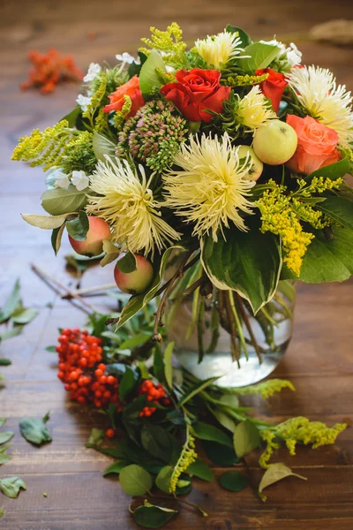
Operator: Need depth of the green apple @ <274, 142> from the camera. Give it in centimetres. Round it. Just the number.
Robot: 82
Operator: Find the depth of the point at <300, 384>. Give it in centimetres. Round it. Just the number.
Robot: 112
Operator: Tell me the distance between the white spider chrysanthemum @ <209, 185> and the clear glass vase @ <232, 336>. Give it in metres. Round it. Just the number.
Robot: 0.28
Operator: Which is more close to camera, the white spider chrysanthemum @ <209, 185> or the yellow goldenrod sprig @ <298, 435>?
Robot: white spider chrysanthemum
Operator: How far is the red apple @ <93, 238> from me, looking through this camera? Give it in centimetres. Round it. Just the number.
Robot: 83
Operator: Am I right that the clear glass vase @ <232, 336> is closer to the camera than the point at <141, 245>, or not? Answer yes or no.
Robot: no
